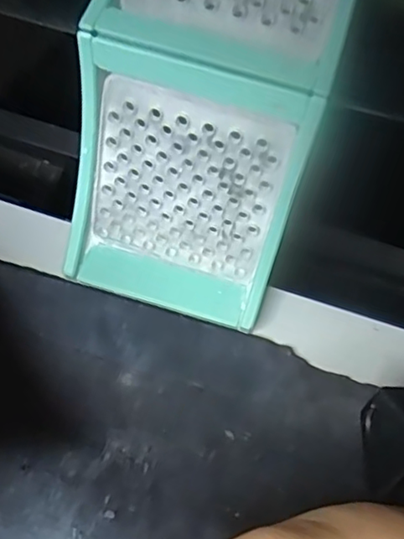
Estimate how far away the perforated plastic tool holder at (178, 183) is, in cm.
20.4
